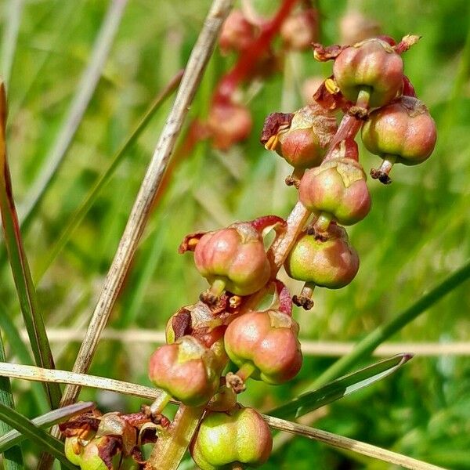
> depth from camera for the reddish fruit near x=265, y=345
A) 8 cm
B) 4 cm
A
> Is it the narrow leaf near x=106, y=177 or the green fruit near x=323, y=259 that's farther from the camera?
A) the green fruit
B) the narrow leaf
B
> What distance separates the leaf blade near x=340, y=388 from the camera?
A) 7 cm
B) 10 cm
B
